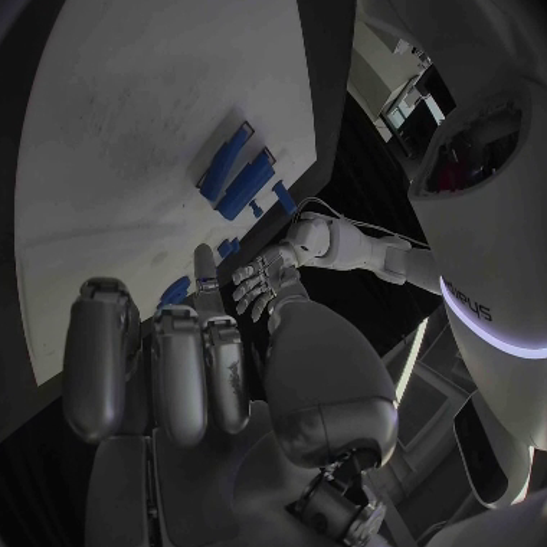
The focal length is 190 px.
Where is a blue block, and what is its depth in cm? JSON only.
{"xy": [256, 173], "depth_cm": 15.8}
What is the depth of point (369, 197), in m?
1.178
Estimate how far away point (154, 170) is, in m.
0.110
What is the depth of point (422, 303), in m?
1.137
